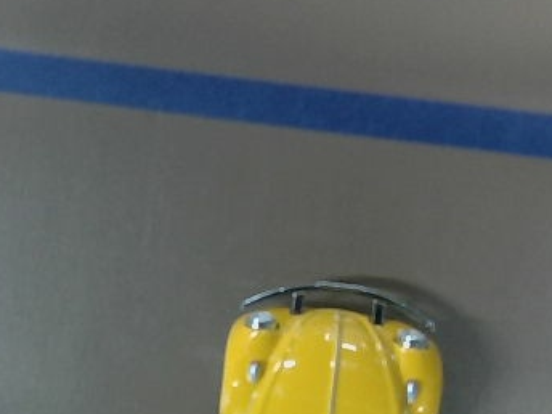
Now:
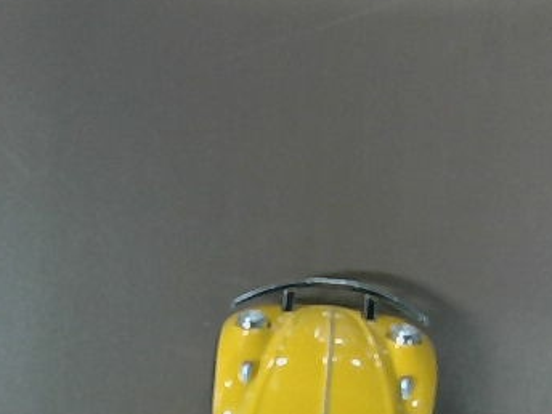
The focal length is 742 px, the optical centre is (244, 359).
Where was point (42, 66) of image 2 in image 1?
[67, 357]
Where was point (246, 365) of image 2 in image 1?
moved
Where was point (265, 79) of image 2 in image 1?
hidden
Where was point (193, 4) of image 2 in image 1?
[213, 313]
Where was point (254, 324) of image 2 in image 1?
moved
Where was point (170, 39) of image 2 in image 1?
[189, 343]
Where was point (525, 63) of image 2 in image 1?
[522, 392]
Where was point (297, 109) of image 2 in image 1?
out of view
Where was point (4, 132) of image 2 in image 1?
out of view
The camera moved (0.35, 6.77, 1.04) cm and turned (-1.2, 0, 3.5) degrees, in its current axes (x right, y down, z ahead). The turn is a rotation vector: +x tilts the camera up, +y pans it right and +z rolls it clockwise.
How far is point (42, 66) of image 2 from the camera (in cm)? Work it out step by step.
In image 1: (67, 357)
Lens distortion: small
With the camera's turn undone = (67, 357) rotated by (1.2, 0, -3.5) degrees = (67, 352)
Disparity in y = 352 - 66 = 286 px
Pixels from centre = 352 - 359 = -7 px
Depth = (focal length · move down - pixels from centre · move ahead) / disparity = (742 · 6.77 - (-7) · 1.04) / 286 = (5023.34 - (-7.28)) / 286 = 5030.62 / 286 = 17.6 cm
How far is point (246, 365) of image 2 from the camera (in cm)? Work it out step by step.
In image 1: it moved, so can't triangulate
Depth ≈ 15.9 cm
